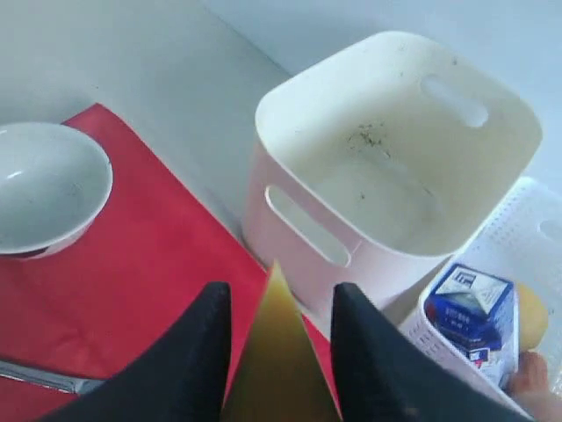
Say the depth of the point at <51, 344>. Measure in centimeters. 32.3 centimeters.
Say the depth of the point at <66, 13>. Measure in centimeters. 56.6 centimeters.
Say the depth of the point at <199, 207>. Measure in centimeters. 41.4 centimeters.
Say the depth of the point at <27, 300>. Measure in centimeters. 33.7 centimeters.
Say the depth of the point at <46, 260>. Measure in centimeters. 35.8 centimeters.
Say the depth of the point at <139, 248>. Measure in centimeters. 38.0 centimeters.
